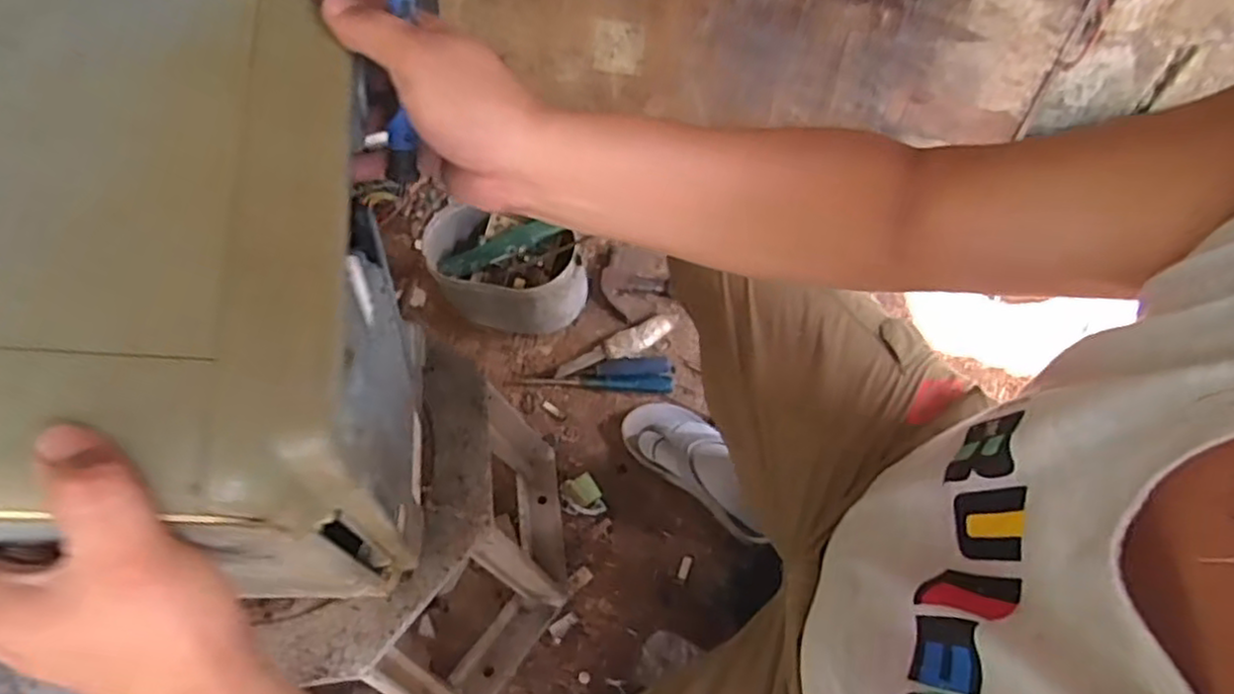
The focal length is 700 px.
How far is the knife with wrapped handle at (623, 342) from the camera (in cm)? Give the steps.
Edges: (553, 377), (678, 321)
Actual size: about 21.4 cm
Size in the image = sqrt((678 - 553)^2 + (377 - 321)^2) = 137 px
Depth = focal length * actual size / size in the image = 700 * 21.4 / 137 = 109.3 cm
